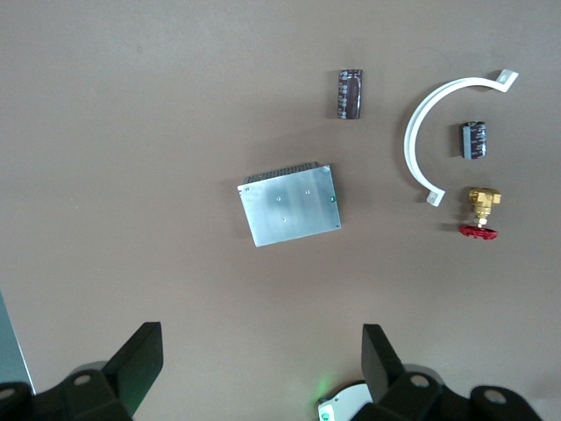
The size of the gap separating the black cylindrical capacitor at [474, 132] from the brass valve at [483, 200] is 5.5 cm.
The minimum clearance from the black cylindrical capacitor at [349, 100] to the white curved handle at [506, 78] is 7.1 cm.
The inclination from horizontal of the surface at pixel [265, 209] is 0 deg.
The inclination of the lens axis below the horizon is 68 deg.
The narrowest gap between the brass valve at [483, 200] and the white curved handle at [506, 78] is 4.9 cm.
